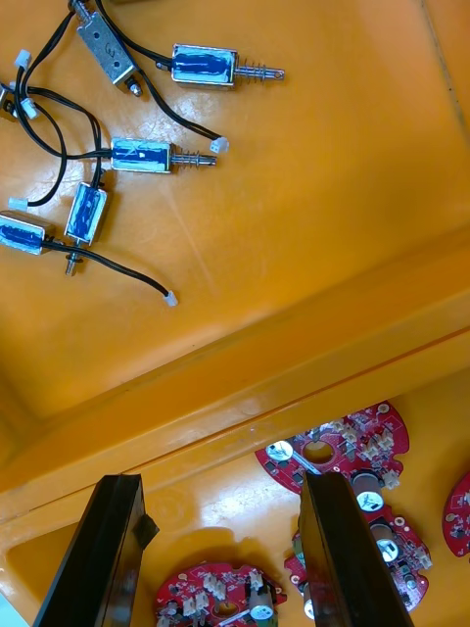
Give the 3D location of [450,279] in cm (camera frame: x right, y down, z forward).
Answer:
(9.7, -1.0, 16.4)

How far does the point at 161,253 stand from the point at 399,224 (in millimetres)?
132

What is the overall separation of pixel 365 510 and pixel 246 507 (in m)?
0.079

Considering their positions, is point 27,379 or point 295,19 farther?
point 27,379

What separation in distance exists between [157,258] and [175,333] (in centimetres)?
4.6

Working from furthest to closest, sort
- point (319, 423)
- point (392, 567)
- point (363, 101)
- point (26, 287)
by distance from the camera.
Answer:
point (392, 567) → point (26, 287) → point (363, 101) → point (319, 423)

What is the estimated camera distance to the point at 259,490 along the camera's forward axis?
257 millimetres

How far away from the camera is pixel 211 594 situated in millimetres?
266

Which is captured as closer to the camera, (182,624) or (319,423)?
(319,423)

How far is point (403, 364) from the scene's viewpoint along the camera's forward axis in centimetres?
16.0

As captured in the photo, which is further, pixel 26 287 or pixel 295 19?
pixel 26 287

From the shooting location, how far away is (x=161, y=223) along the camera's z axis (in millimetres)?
214

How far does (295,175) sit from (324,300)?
0.069 metres

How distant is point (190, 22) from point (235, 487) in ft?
0.892

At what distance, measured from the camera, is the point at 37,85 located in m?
0.197

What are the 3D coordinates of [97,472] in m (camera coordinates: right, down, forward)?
(-0.061, 0.081, 0.183)

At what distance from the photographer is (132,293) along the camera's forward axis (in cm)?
22.5

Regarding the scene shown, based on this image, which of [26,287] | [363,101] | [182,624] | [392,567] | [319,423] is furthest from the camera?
[182,624]

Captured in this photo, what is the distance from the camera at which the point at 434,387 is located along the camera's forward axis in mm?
230

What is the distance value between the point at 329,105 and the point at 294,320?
112 mm

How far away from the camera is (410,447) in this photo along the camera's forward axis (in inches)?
9.49

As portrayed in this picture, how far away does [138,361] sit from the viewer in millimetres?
237

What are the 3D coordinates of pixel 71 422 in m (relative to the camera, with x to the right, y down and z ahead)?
(-0.092, 0.071, 0.228)
